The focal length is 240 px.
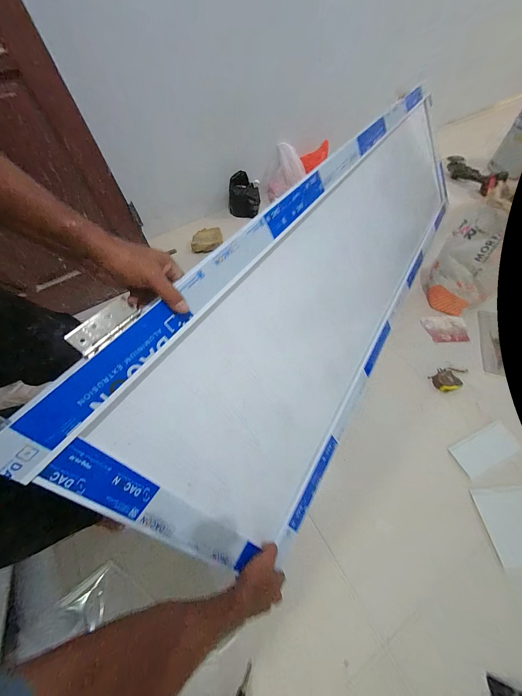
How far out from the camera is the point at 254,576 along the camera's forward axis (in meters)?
0.46

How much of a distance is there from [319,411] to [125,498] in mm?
495

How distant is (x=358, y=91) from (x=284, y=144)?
41.5 centimetres

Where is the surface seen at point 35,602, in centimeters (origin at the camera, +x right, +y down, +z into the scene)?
(-54.9, 61.9, 59.4)

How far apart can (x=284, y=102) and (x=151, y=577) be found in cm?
177.2

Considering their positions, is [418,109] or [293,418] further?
[418,109]

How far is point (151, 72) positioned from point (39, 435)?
1.17 metres

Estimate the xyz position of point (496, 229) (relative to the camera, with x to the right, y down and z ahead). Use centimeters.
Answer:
(74.8, -37.7, 77.4)

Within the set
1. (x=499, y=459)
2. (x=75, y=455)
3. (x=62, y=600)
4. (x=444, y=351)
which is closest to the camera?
(x=75, y=455)

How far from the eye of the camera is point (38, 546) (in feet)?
1.32

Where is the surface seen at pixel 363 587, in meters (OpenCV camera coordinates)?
(0.264, 0.614, 0.625)

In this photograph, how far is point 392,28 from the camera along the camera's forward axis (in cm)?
77.6

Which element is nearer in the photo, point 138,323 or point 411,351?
point 138,323

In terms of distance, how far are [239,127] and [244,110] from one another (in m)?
0.07

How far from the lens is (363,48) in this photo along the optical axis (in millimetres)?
844

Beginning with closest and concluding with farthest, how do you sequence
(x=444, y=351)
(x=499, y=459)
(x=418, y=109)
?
1. (x=499, y=459)
2. (x=444, y=351)
3. (x=418, y=109)

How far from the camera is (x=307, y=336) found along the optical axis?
0.72 m

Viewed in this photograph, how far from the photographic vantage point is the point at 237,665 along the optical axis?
23.02 inches

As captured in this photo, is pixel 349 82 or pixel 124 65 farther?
pixel 349 82

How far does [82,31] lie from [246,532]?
4.599ft

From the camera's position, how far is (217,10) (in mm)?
646

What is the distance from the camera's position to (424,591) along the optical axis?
1.984 feet

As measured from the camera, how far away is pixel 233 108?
1015 mm
